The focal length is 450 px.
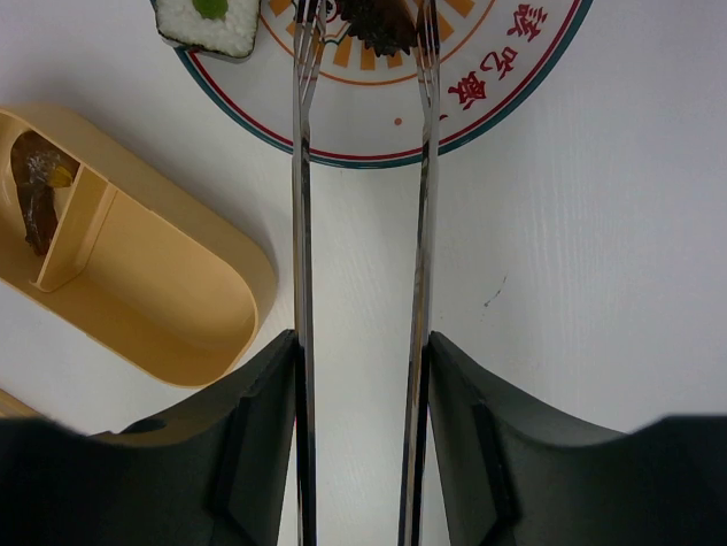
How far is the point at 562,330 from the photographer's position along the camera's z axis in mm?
273

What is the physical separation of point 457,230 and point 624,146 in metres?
0.093

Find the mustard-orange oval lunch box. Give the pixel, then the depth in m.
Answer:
(167,308), 0.302 m

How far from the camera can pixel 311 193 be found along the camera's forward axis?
0.846 ft

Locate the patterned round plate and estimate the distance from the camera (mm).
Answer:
[534,67], 197 mm

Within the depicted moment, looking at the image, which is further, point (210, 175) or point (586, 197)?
point (210, 175)

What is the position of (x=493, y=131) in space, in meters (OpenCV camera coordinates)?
(0.067, -0.072, 0.230)

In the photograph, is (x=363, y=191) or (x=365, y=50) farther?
(x=363, y=191)

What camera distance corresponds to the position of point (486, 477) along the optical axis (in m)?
0.074

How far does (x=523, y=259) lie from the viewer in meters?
0.257

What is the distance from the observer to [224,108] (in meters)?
0.220

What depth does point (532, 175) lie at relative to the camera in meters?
0.237

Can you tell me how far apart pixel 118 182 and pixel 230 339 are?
0.391ft

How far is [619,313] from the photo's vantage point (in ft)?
0.864

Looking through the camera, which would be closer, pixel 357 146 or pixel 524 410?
pixel 524 410

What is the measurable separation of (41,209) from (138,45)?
0.117 meters

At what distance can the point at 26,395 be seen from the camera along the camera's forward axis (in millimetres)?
364

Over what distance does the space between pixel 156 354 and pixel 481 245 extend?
0.213 m

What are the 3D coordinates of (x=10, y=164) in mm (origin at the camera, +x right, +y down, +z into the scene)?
(-204, -62, 259)
